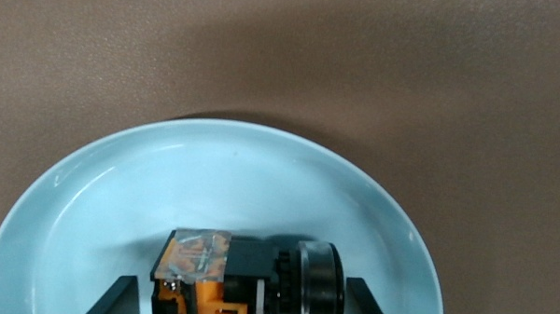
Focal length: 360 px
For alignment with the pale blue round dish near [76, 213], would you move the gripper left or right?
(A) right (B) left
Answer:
(B)
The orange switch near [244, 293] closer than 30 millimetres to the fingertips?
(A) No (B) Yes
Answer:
(A)
